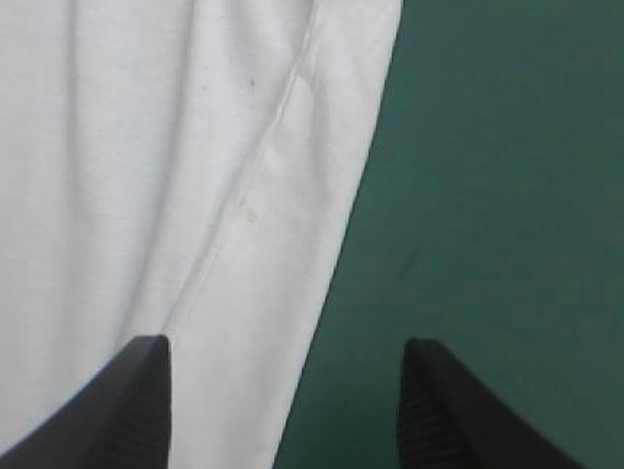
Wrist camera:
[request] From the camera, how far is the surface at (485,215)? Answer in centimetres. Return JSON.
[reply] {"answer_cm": 31.6}
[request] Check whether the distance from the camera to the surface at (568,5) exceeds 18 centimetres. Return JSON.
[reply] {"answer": true}
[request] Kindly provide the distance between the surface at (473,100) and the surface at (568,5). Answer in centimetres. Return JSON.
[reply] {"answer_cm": 6.7}
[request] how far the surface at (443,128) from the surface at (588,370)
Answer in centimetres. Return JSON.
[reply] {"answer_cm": 11.8}
